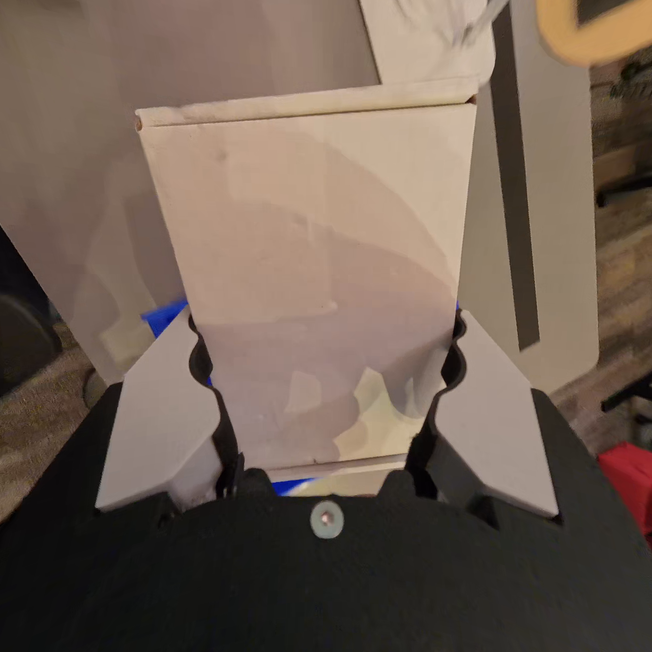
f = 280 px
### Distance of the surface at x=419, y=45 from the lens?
332mm.

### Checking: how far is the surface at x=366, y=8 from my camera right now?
308mm.

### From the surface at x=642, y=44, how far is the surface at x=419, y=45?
222mm.

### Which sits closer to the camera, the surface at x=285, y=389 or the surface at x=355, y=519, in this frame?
The surface at x=355, y=519.

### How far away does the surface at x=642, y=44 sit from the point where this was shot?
195mm.

